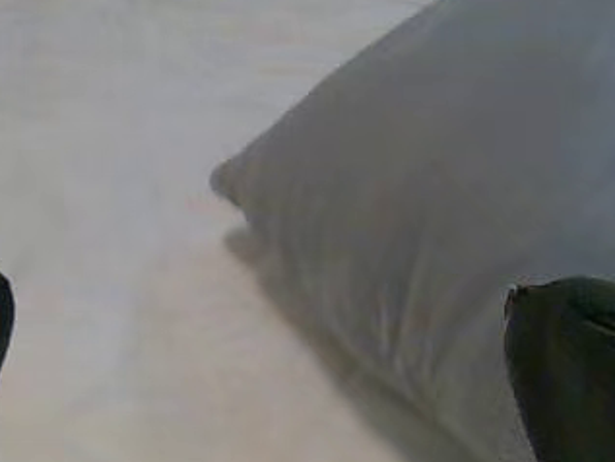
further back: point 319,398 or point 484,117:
point 319,398
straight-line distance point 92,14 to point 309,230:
60.3 cm
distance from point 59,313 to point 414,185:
24.7 cm
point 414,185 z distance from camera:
27.8 cm
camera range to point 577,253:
23.3 cm
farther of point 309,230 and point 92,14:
point 92,14
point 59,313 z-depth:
43.9 cm
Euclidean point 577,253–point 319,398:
16.1 cm
